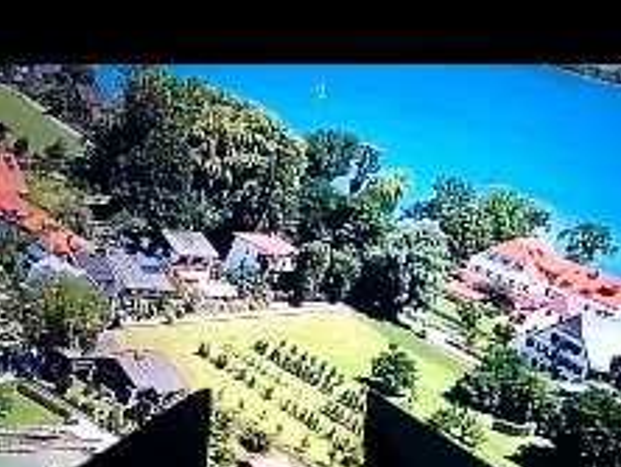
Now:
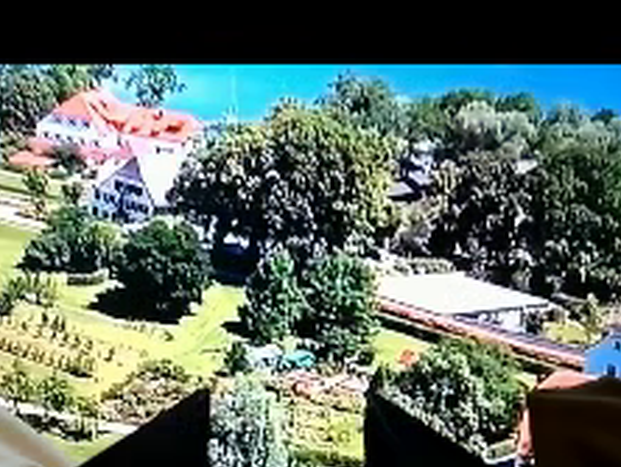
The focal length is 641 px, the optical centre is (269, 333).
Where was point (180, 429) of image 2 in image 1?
on the gripper
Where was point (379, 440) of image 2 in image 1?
on the gripper
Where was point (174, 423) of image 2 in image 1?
on the gripper
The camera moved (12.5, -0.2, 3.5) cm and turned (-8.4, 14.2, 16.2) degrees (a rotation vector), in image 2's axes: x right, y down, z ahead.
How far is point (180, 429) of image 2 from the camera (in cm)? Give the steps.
Same point in image 1: it moves with the camera, so can't triangulate
Depth ~ 13.7 cm
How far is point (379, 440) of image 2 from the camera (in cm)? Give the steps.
Same point in image 1: it moves with the camera, so can't triangulate
Depth ~ 14.5 cm
